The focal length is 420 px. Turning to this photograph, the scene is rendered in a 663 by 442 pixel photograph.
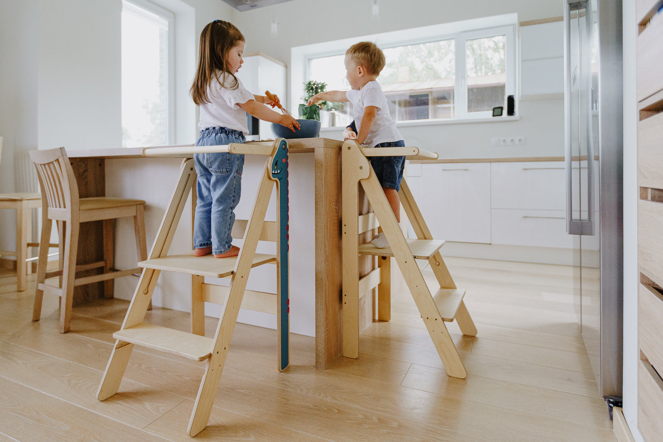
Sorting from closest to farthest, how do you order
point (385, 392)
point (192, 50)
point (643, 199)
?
point (643, 199)
point (385, 392)
point (192, 50)

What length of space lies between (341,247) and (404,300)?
34.3 inches

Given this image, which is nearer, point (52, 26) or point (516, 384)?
point (516, 384)

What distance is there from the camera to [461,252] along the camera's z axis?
3.54 m

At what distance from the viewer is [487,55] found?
3969 mm

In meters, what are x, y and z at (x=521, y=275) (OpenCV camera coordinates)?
(1.29, 0.37, 2.83)

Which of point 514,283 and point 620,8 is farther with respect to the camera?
point 514,283

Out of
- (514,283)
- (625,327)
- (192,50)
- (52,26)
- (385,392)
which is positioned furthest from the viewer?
(192,50)

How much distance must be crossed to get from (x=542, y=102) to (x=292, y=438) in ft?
11.5

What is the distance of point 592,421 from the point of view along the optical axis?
1.11 m

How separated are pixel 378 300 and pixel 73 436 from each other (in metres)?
1.27

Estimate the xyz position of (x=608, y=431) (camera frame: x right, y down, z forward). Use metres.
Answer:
(0.71, 0.54, 1.07)

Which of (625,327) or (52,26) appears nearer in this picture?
(625,327)

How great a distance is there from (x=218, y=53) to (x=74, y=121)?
7.93 ft

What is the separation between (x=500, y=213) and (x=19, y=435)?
3.17m

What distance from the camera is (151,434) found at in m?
1.05

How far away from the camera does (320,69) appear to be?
4.82 metres

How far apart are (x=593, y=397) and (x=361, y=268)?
0.89 metres

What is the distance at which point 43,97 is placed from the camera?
120 inches

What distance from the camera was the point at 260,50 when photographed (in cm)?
486

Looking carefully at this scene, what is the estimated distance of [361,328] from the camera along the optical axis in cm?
180

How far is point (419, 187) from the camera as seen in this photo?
11.8 feet

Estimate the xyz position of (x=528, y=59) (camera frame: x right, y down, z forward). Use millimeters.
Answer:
(1619, -1329, 3418)
